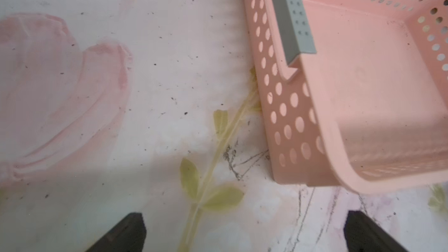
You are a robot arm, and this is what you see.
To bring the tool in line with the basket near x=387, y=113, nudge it right.
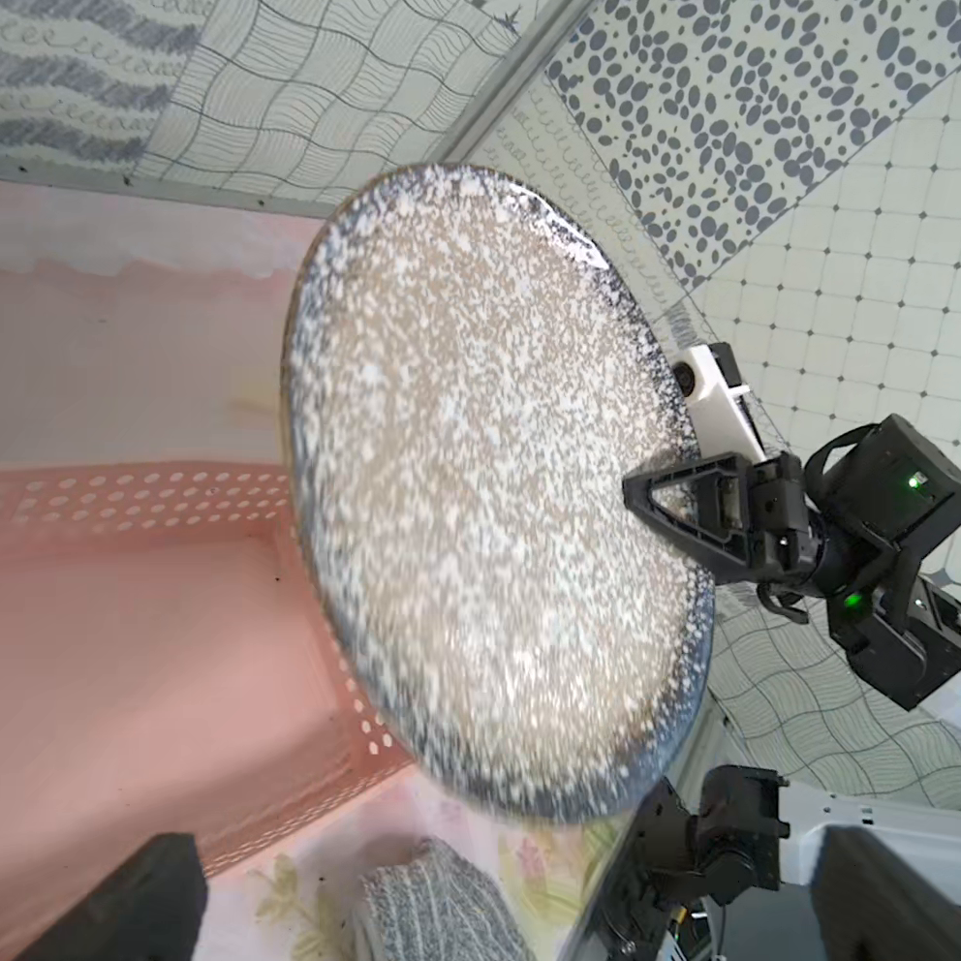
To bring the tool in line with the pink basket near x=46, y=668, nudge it left.
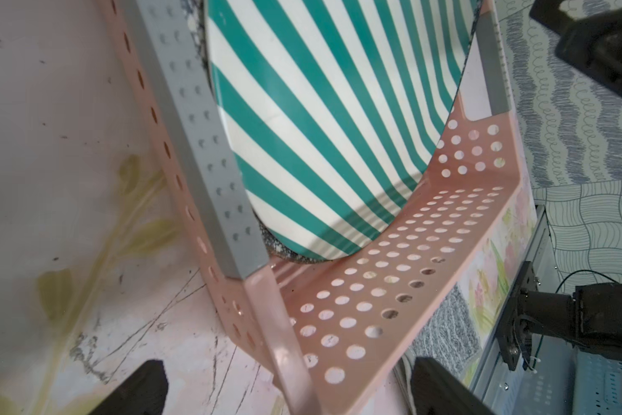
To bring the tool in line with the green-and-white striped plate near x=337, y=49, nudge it right.
